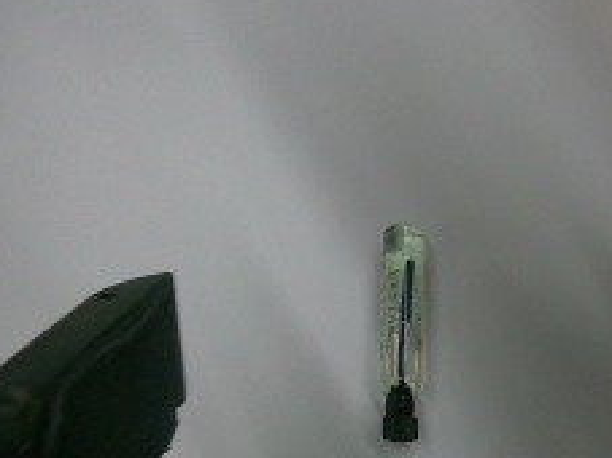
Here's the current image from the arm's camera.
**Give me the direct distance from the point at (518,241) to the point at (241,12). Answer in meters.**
I get 0.110m.

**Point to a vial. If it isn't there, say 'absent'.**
(405,327)

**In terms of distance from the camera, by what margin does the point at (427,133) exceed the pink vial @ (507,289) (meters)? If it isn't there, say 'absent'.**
absent

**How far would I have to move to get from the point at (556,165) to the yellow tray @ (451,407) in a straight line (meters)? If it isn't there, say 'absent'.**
absent

